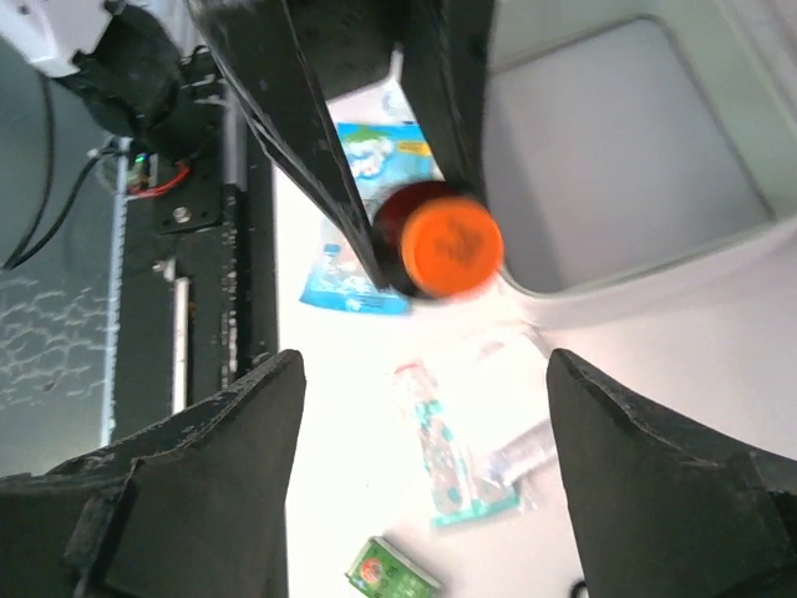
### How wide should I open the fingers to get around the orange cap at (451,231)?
approximately 3.0 cm

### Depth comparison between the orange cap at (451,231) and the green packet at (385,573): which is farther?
the green packet

